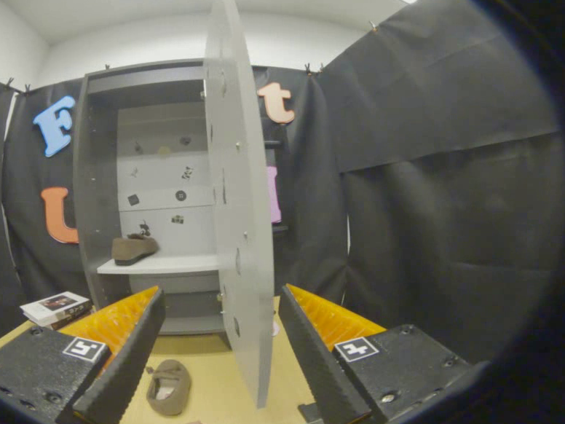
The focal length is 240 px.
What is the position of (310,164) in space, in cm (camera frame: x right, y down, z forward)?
(7.8, -14.2, 62.1)

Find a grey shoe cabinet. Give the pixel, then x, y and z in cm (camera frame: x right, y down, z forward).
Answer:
(96, 174), at (-23.6, -5.6, 23.6)

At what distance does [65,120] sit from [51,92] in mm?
169

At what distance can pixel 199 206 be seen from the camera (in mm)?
333

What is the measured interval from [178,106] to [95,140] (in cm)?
15.0

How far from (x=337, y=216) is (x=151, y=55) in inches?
35.35

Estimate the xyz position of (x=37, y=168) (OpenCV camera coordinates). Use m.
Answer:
(-0.516, -0.108, 0.301)

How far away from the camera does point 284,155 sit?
22.92 inches

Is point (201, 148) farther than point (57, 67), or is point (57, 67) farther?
point (57, 67)

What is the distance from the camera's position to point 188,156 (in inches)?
13.05

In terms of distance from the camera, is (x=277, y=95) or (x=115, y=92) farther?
(x=277, y=95)

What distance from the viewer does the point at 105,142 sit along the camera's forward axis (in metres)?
0.258

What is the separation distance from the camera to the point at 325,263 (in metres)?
0.625

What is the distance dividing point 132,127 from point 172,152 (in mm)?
87

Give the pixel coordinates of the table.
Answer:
(220, 385)

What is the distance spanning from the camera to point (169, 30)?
617 millimetres

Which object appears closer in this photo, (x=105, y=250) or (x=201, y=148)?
(x=105, y=250)

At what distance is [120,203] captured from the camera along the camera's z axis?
29.4cm

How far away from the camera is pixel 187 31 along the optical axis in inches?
25.24
